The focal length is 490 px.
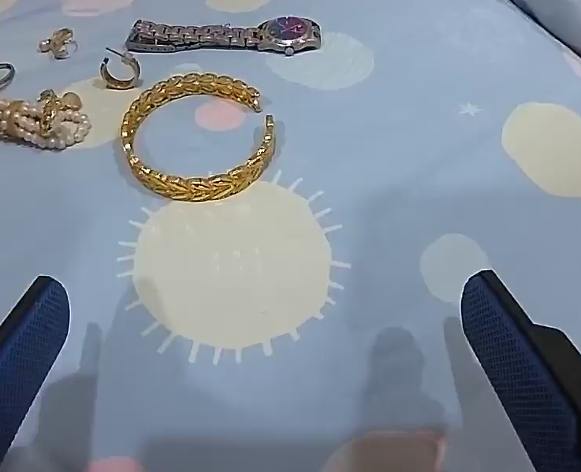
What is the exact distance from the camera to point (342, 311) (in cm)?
14.2

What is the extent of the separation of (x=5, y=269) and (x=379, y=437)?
0.413 ft

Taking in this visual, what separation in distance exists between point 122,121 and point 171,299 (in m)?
0.083

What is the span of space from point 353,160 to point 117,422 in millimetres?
117

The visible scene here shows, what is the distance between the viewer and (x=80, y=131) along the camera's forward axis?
0.581ft

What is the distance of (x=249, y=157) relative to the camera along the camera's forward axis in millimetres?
173

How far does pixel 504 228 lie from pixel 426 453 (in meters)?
0.081

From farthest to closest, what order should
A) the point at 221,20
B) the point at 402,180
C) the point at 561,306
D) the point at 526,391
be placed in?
the point at 221,20 > the point at 402,180 > the point at 561,306 > the point at 526,391

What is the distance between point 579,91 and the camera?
0.200 m

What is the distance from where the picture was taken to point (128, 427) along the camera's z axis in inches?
4.73

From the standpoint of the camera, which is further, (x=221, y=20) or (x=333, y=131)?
(x=221, y=20)

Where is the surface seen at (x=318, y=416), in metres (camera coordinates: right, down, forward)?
(0.008, 0.049, 0.125)

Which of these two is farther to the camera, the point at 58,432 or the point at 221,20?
the point at 221,20

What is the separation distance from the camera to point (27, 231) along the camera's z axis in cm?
15.2

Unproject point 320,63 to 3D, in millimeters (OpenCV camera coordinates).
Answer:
(14, -76, 206)

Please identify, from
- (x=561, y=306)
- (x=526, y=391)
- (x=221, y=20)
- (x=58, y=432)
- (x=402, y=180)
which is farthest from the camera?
(x=221, y=20)

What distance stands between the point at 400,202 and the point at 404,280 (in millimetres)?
30

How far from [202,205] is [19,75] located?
0.416 feet

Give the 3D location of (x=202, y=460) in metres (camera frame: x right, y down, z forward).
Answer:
(-0.022, 0.059, 0.117)

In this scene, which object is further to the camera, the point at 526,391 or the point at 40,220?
the point at 40,220

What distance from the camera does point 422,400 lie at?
0.417 ft

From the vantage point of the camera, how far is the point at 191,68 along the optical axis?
0.666 ft

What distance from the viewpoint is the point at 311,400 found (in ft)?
0.417
